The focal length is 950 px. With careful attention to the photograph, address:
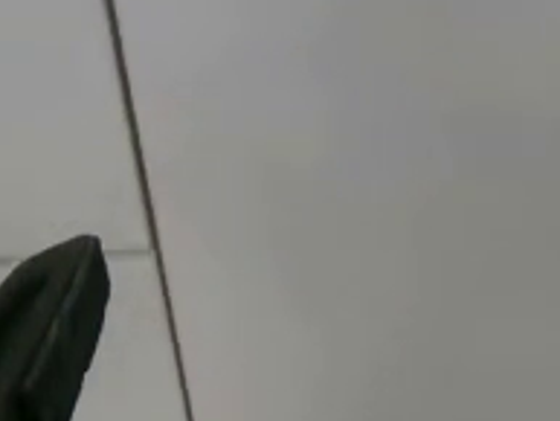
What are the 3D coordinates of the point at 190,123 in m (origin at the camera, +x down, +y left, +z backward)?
(-0.025, 0.026, -0.295)

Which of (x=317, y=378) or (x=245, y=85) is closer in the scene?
(x=245, y=85)

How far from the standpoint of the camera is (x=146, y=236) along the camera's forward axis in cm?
32.1

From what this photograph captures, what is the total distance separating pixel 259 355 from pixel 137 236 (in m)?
0.070

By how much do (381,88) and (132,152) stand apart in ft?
0.255

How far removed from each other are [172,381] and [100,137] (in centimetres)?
11.0

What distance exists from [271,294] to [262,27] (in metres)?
0.102

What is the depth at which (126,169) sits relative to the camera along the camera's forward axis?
0.305 meters

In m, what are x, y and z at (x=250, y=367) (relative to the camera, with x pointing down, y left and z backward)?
(0.060, 0.010, -0.361)

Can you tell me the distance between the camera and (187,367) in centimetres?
36.0

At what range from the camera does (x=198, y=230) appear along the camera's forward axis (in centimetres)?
32.1

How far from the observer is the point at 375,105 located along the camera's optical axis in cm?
29.3

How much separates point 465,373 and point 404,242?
0.075m

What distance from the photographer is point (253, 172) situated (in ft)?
1.004

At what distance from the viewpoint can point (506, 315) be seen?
0.350 metres

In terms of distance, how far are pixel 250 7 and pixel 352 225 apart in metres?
0.083

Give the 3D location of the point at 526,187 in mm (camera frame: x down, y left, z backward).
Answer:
(-8, -82, -313)

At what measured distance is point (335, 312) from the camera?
346 mm

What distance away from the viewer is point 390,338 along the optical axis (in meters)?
0.354
